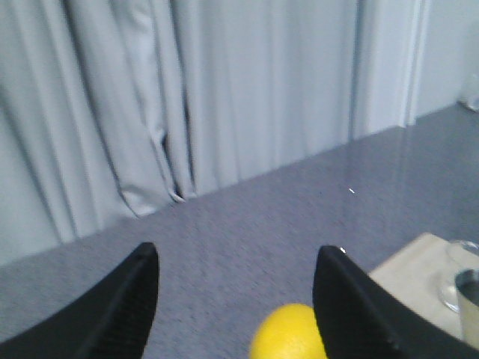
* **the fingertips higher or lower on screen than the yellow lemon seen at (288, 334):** higher
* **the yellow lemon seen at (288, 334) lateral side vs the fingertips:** right
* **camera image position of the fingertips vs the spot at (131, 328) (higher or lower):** higher
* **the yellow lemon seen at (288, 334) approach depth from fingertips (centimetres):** 13.8
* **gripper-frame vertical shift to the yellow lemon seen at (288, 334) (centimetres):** down by 16.5
